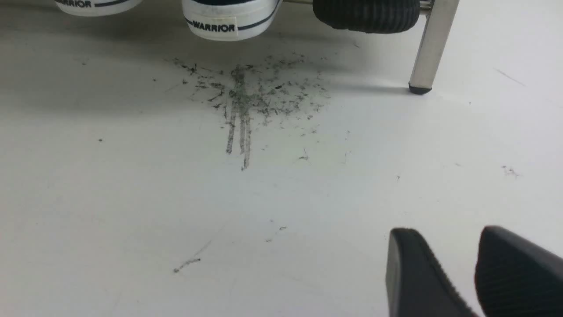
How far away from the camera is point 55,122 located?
1.138ft

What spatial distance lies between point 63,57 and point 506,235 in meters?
0.435

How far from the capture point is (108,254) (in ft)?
0.844

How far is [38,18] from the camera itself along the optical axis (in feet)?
1.520

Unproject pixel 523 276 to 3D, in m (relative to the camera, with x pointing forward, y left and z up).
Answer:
(0.098, -0.059, -0.028)

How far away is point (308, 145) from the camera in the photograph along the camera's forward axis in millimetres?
325

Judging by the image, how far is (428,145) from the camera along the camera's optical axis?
326 mm

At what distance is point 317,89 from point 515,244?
0.290m

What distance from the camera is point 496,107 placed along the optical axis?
361mm

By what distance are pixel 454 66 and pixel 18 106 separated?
0.416 m

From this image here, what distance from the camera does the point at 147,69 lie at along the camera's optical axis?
0.401 meters

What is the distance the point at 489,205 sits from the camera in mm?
282

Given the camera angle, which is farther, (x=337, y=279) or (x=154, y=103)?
(x=154, y=103)

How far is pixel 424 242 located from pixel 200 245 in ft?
0.598

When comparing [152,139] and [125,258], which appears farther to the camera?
[152,139]

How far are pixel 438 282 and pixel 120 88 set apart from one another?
362 millimetres

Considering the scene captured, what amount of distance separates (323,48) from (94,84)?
9.19 inches

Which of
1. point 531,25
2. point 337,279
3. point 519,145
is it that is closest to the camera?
point 337,279

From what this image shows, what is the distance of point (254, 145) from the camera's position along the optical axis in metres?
0.326

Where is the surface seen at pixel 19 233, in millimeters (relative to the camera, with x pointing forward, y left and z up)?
(268, 176, -48)

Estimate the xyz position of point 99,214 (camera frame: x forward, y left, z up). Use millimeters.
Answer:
(279, 127, -37)

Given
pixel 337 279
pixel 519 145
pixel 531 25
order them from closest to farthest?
pixel 337 279
pixel 519 145
pixel 531 25
